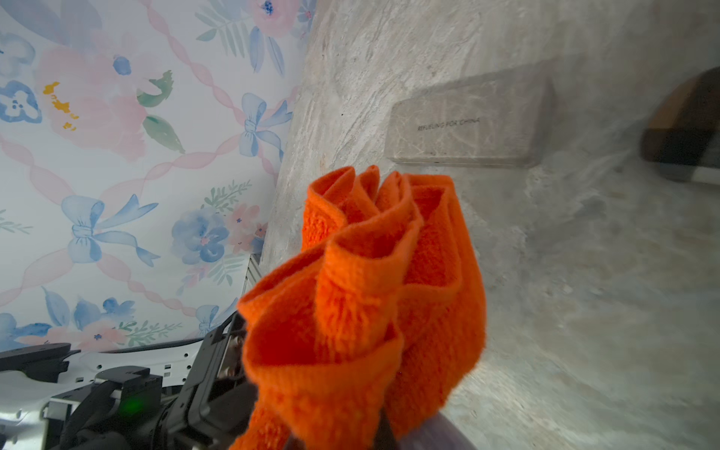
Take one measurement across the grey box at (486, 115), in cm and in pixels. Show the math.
Real size ≈ 16.0 cm
Endpoints: (391, 114), (550, 116)
Size in the image = √((550 - 391)² + (116 - 114)²) = 159 px
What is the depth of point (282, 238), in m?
0.617
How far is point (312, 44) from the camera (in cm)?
57.3
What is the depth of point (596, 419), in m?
0.181
